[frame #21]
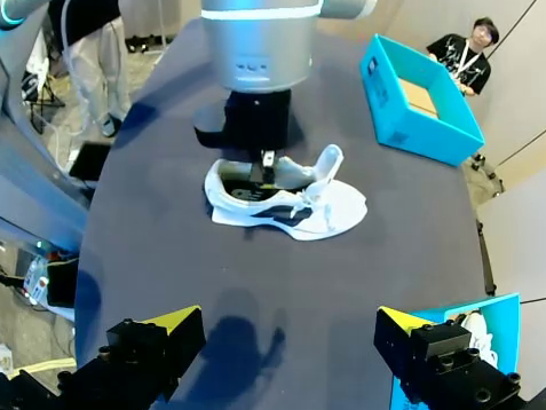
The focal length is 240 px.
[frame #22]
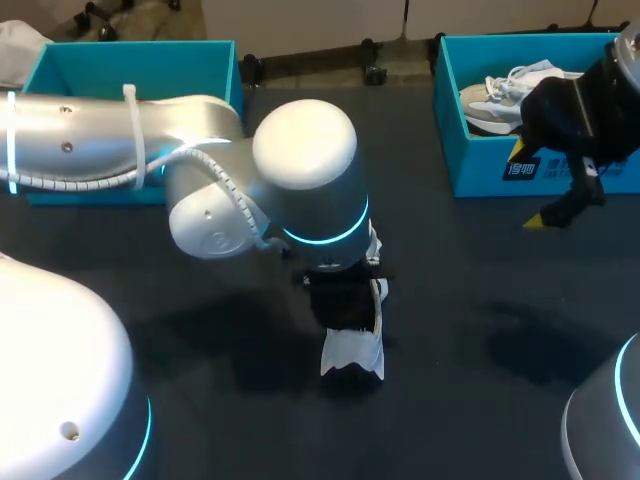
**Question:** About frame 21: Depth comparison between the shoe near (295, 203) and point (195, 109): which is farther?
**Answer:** point (195, 109)

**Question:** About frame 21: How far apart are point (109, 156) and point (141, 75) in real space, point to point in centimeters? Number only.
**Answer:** 170.7

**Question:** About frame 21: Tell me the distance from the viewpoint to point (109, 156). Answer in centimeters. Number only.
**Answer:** 45.6

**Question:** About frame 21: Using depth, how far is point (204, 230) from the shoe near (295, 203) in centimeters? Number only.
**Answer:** 17.5

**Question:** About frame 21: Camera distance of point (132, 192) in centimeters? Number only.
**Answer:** 43.1

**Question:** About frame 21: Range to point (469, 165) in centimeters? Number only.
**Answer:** 174.8

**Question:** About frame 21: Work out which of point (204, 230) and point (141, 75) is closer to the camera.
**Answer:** point (204, 230)

